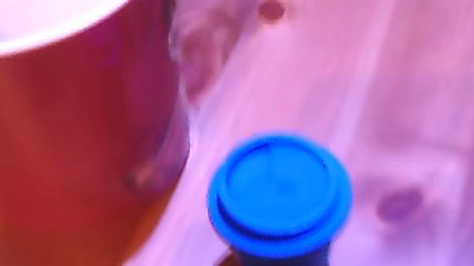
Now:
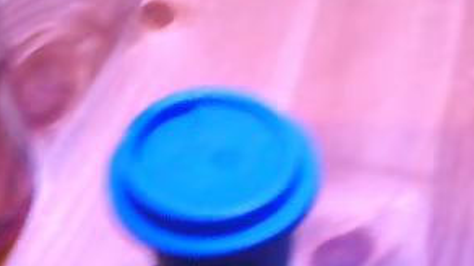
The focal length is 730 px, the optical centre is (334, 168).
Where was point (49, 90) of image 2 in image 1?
[195, 69]
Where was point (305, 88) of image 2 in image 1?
[380, 76]
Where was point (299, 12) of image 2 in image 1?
[379, 12]
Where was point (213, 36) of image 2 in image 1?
[312, 30]
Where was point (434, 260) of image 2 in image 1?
[465, 212]
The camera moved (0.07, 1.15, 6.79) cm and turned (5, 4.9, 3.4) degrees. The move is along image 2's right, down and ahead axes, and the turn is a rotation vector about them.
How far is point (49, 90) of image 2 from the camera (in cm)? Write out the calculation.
In image 1: (195, 69)
Lens distortion: small
Without the rotation = (195, 69) rotated by (-5, -4.9, -3.4) degrees = (127, 142)
Parallax in x = 127 − 49 = 78 px
Pixels from centre = 127 − 334 = -207 px
Depth = (focal length × move right − pixels from centre × move ahead) / parallax = (730 × 0.07 − (-207) × 6.79) / 78 = (51.1 − (-1405.53)) / 78 = 1456.63 / 78 = 18.7 cm
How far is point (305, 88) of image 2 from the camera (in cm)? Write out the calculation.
In image 1: (380, 76)
Lens distortion: small
Without the rotation = (380, 76) rotated by (-5, -4.9, -3.4) degrees = (314, 140)
Parallax in y = 140 − 88 = 52 px
Pixels from centre = 140 − 168 = -28 px
Depth = (focal length × move down − pixels from centre × move ahead) / parallax = (730 × 1.15 − (-28) × 6.79) / 52 = (839.5 − (-190.12)) / 52 = 1029.62 / 52 = 19.8 cm
